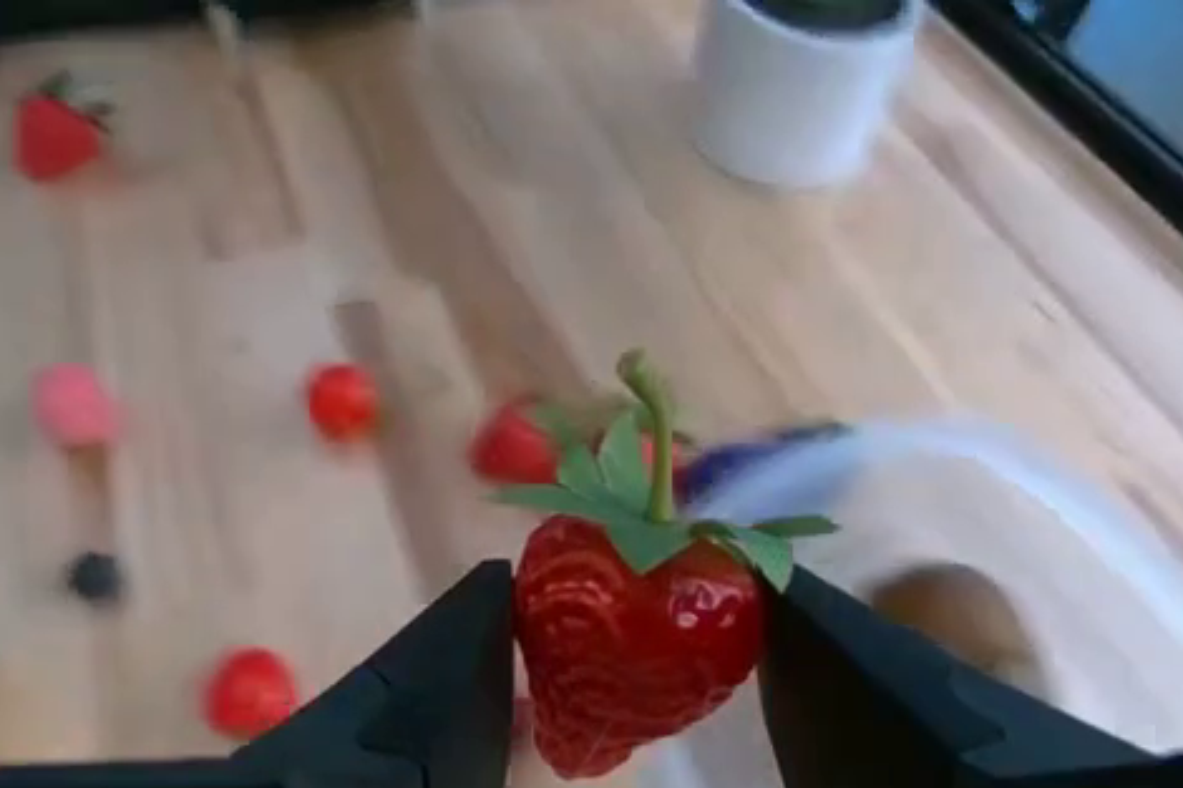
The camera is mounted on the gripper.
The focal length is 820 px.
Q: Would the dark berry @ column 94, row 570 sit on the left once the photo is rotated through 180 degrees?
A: no
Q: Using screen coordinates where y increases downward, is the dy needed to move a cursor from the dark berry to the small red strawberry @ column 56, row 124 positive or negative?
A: negative
